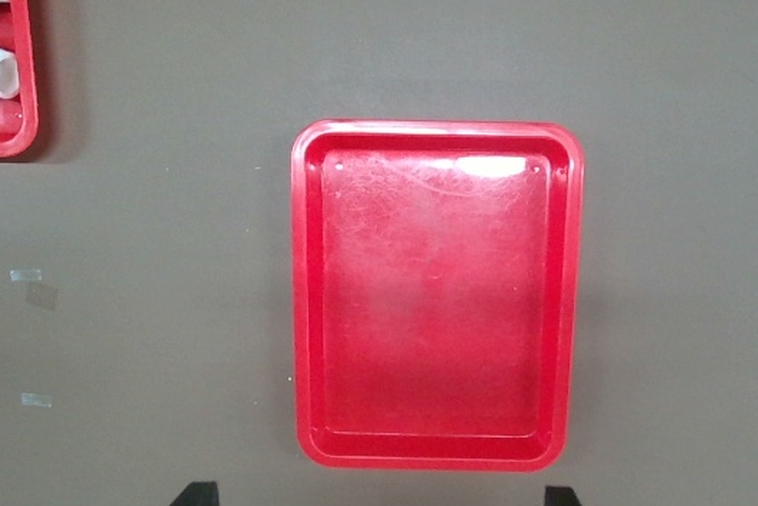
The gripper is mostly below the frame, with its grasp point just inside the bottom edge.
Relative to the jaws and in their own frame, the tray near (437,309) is 28 mm to the right, 3 mm up and 386 mm forward.
